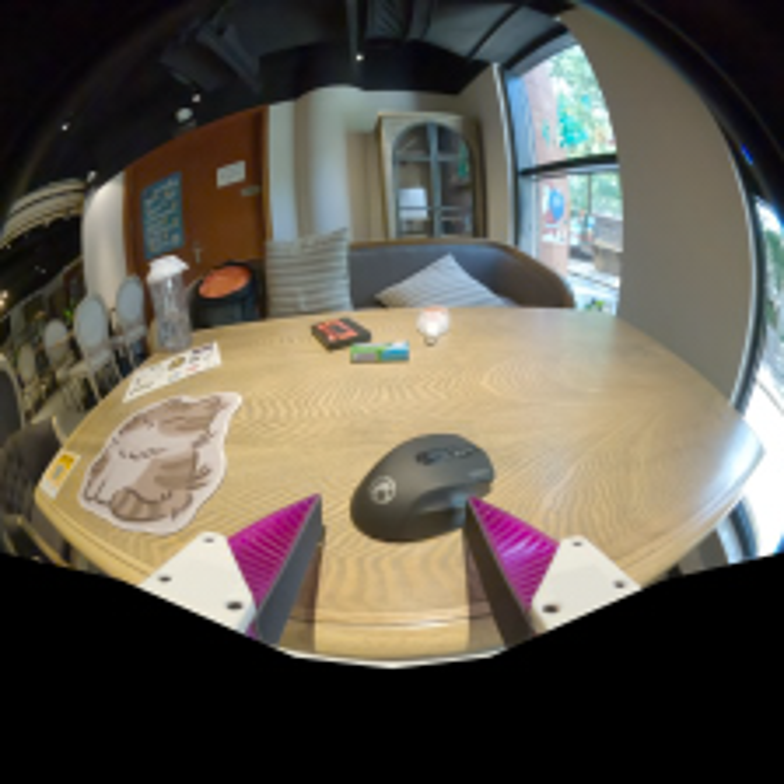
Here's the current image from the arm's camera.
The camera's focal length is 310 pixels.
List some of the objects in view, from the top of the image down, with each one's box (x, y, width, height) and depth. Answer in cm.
1. glass door cabinet: [378, 112, 105, 126], 202.1 cm
2. striped pillow: [266, 228, 88, 90], 137.0 cm
3. brown leather sofa: [350, 238, 224, 70], 145.7 cm
4. striped pillow: [374, 256, 140, 52], 133.5 cm
5. clear plastic bottle: [147, 256, 45, 98], 47.6 cm
6. white light bulb: [416, 308, 32, 38], 52.4 cm
7. black red box: [312, 318, 59, 32], 51.4 cm
8. green blue small box: [350, 343, 60, 21], 44.4 cm
9. cat-shaped mat: [80, 392, 162, 144], 25.2 cm
10. black computer mouse: [350, 434, 144, 108], 18.9 cm

